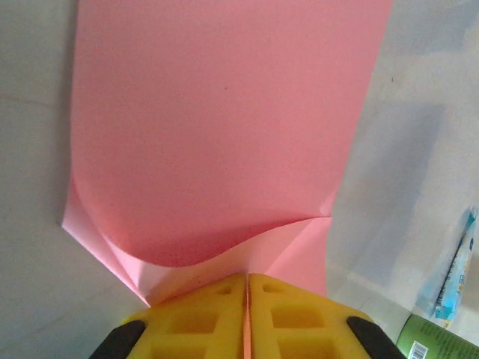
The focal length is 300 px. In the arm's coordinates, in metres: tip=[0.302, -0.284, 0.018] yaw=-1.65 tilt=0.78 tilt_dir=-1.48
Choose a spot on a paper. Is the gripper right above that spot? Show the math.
Paper: pixel (224, 134)
Spot straight below the gripper: (243, 287)
Error right in the image ≈ -0.006 m
Error up in the image ≈ 0.050 m
Image right, in the arm's axes = (cos(yaw), sin(yaw)) = (cos(-1.65), sin(-1.65)) = (-0.079, -0.997)
Image up, in the arm's axes = (-sin(yaw), cos(yaw)) = (0.997, -0.079)
Move = error right * image right + error up * image up = -0.006 * (-0.079, -0.997) + 0.050 * (0.997, -0.079) = (0.050, 0.002) m
Goal = tip + move = (0.302, -0.284) + (0.050, 0.002) = (0.352, -0.282) m
Distance to move = sqrt(0.050^2 + 0.002^2) = 0.050 m
Lined up (within 0.02 m)? 0.050 >= 0.02, so no
